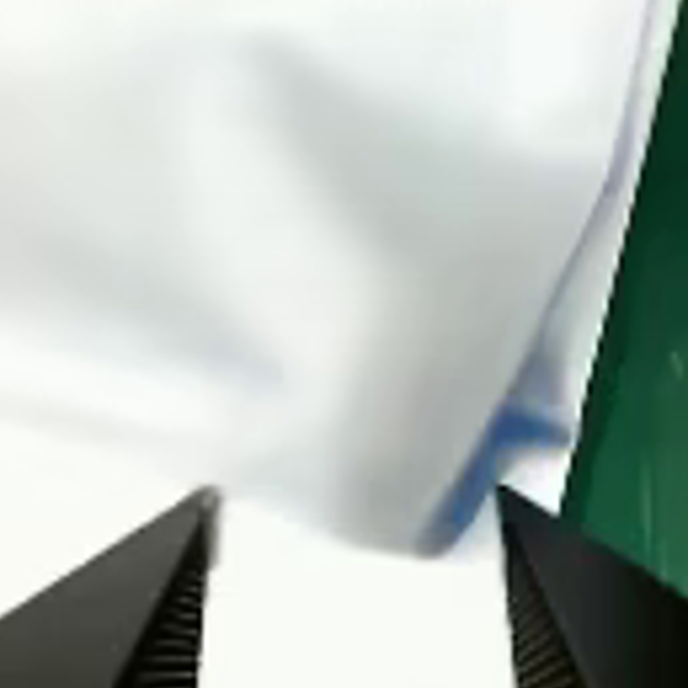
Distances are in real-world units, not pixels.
(1) What's the distance between the spot at pixel (194, 488) and the spot at pixel (248, 29)? A rough figure will do.
Solution: The straight-line distance between the spot at pixel (194, 488) and the spot at pixel (248, 29) is 4 inches.
(2) Is the spot at pixel (248, 29) more distant from the camera than 17 inches?
Solution: Nope.
(3) Which one is deeper in the image, the spot at pixel (114, 632) or the spot at pixel (296, 653)?
Solution: Of the two, the spot at pixel (296, 653) and the spot at pixel (114, 632), the farther is the spot at pixel (296, 653).
